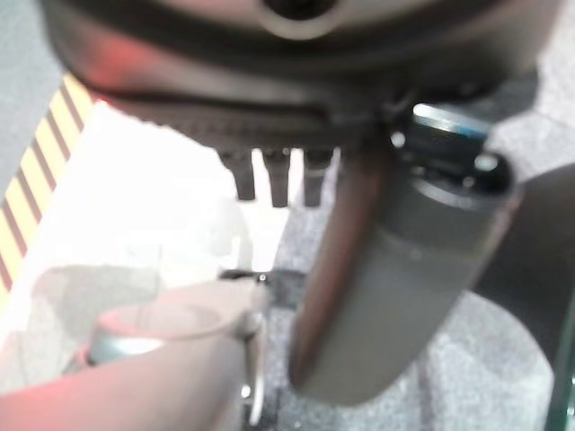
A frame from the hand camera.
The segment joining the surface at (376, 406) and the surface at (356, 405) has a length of 480 millimetres.
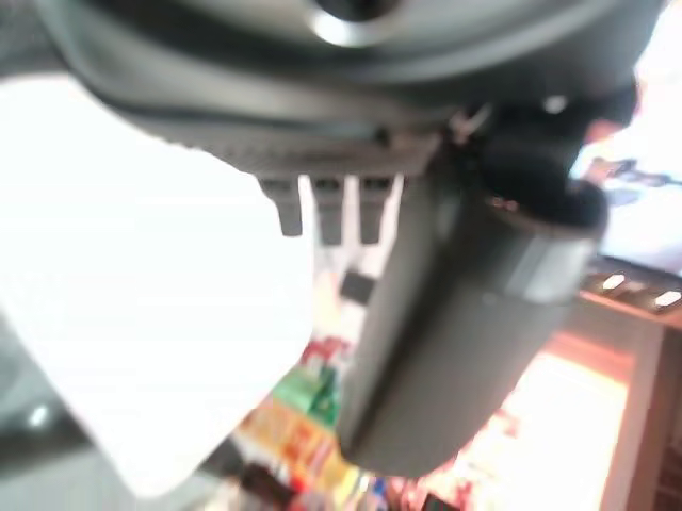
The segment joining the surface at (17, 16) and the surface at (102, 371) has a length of 219 millimetres.
